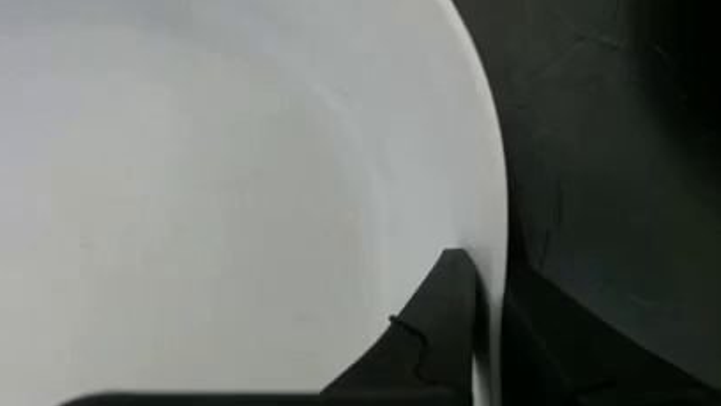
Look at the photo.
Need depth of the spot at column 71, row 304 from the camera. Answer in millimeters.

158 millimeters

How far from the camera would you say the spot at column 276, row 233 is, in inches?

5.9 inches

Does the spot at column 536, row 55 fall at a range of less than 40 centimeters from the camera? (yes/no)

yes

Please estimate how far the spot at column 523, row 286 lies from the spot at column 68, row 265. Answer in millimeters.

123 millimeters

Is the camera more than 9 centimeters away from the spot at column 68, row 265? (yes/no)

yes

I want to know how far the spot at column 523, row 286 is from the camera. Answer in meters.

0.085 meters

